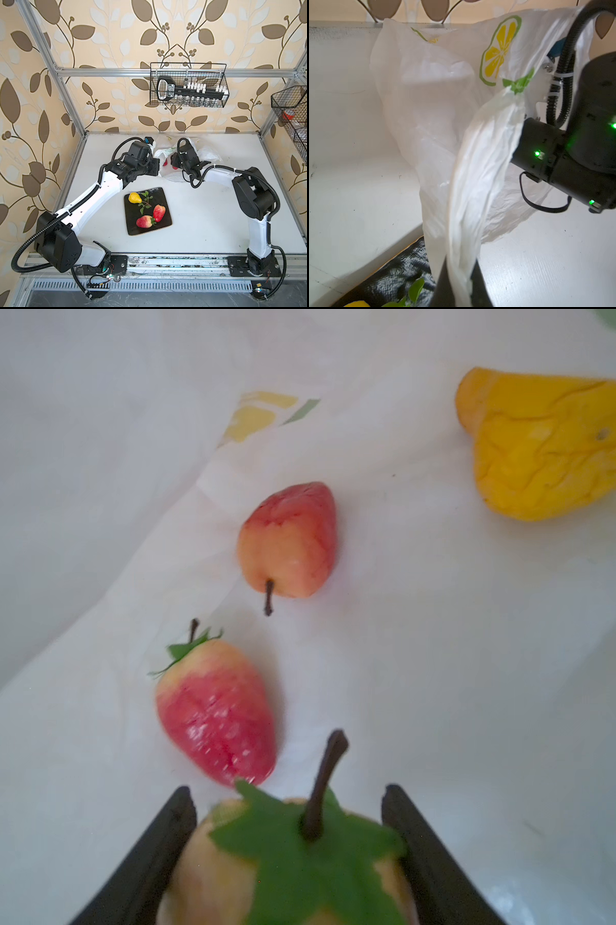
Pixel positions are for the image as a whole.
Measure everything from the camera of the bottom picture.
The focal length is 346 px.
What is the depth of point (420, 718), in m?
0.159
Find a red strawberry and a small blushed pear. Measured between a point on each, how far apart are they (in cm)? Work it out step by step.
Red strawberry: at (216, 720), depth: about 16.2 cm
Small blushed pear: at (288, 544), depth: about 17.1 cm
Gap in the image plane: about 8.6 cm
Depth gap = 17.1 - 16.2 = 0.9 cm
Straight-line distance = sqrt(gap in the image plane^2 + depth gap^2) = sqrt(8.6^2 + 0.9^2) = 8.6 cm
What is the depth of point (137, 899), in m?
0.060
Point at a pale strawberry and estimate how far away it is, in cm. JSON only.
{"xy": [318, 859], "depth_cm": 7.3}
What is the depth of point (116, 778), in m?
0.234
